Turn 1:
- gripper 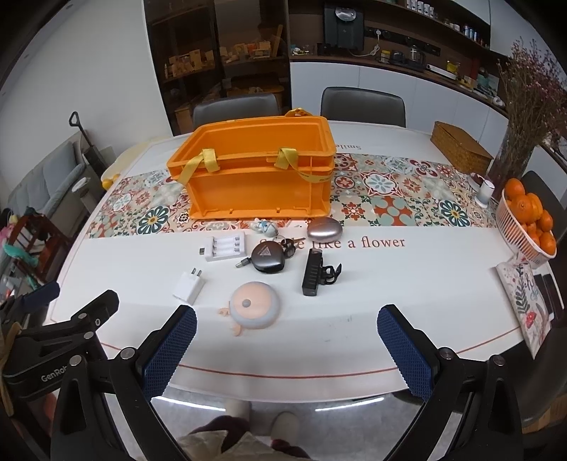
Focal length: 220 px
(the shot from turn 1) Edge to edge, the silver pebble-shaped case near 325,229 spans 0.063m.
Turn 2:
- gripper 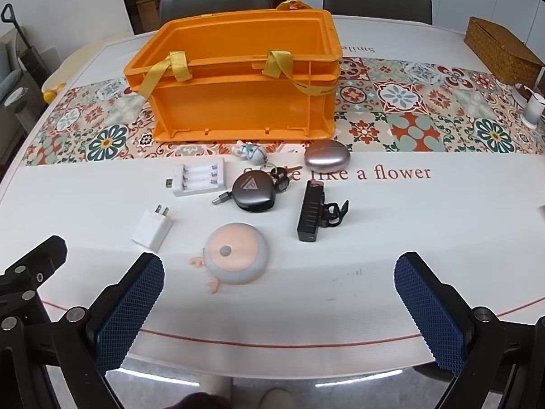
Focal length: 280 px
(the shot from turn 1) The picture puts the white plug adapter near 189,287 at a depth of 0.319m.
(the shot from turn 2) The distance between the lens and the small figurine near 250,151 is 0.383m.
